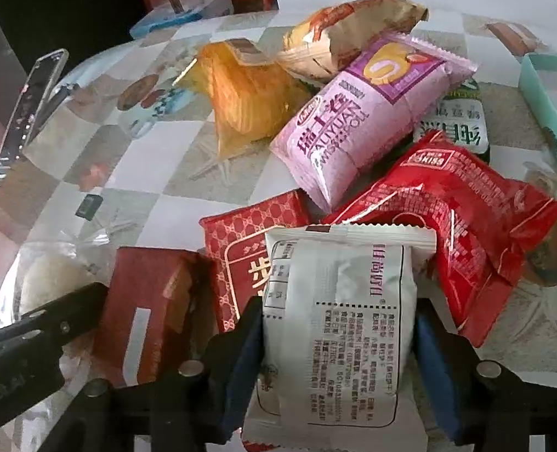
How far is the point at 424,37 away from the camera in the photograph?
23.2 cm

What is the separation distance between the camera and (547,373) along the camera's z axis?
97mm

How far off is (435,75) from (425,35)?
14.4 centimetres

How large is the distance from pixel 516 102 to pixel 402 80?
11.5cm

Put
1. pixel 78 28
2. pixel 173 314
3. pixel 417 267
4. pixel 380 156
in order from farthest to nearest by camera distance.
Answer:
1. pixel 78 28
2. pixel 380 156
3. pixel 173 314
4. pixel 417 267

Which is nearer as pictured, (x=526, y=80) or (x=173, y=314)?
(x=173, y=314)

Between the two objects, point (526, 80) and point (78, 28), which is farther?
point (78, 28)

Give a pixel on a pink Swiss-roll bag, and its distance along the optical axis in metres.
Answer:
[363, 125], 0.144 metres

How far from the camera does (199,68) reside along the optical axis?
0.207 m

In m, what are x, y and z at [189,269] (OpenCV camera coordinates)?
(-0.040, 0.019, 0.147)

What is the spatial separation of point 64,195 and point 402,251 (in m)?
0.255

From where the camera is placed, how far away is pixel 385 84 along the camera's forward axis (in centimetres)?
14.0

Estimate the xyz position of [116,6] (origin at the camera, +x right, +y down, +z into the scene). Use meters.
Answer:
(-0.310, -0.380, 0.459)

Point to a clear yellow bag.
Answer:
[243,98]

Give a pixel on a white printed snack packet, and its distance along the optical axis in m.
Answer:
(341, 322), 0.103 m

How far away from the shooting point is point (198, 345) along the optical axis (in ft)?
0.473

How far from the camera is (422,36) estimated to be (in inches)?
9.19

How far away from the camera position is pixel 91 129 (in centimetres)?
27.7

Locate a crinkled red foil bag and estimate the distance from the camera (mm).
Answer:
(456,213), 98 mm

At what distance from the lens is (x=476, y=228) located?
9.6 cm

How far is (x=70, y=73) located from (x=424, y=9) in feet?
1.645
